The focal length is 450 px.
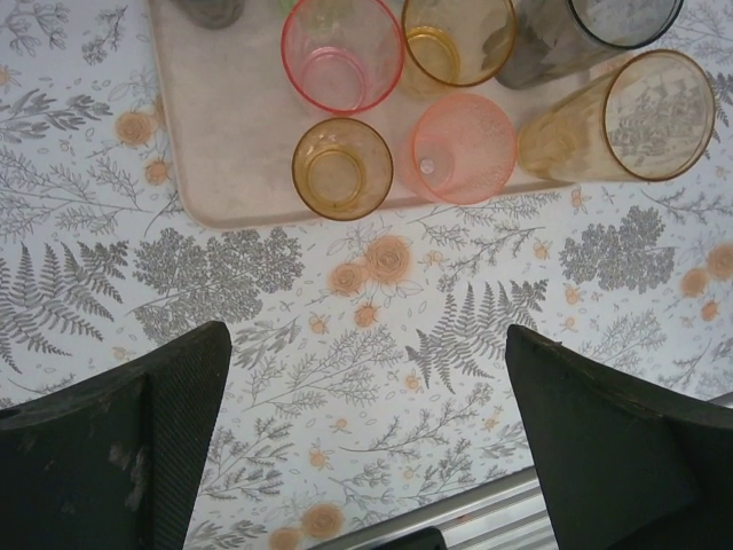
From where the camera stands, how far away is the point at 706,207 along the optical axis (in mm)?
462

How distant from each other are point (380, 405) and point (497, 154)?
254 mm

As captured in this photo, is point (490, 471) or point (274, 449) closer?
point (274, 449)

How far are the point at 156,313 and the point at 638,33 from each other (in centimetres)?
42.2

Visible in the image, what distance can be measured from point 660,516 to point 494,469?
17.10 inches

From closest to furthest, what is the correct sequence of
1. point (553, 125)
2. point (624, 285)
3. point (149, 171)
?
point (553, 125) < point (149, 171) < point (624, 285)

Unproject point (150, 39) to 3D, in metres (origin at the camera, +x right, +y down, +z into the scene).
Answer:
(-0.174, -0.194, 0.365)

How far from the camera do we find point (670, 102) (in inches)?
11.97

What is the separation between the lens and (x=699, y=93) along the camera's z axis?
0.969ft

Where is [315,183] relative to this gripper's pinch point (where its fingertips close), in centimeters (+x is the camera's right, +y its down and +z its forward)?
(-4.2, -9.9, 24.5)

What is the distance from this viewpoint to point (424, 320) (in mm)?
431

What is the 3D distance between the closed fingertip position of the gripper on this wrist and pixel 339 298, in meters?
0.268

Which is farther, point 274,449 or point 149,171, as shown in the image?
point 274,449

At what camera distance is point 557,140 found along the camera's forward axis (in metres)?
0.341

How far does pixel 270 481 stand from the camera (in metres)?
0.428

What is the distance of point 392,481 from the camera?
1.467 feet

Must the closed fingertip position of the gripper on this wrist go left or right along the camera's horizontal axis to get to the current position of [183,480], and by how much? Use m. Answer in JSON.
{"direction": "left", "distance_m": 0.046}

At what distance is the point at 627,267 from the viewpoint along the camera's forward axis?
1.499 feet

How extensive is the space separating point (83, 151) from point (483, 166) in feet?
1.060

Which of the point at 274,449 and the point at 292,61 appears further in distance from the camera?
the point at 274,449

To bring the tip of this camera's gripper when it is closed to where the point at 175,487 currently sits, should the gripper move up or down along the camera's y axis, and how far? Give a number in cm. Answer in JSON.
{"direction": "down", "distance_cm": 3.3}

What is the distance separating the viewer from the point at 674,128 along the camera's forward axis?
1.009 ft

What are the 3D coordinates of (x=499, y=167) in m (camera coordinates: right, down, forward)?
(0.099, -0.078, 0.321)

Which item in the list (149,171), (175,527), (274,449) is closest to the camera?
(175,527)

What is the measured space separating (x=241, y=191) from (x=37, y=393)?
0.250 meters

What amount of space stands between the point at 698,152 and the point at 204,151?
0.369m

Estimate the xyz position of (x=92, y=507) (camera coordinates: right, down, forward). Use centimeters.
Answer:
(-4.7, 4.0, 7.7)
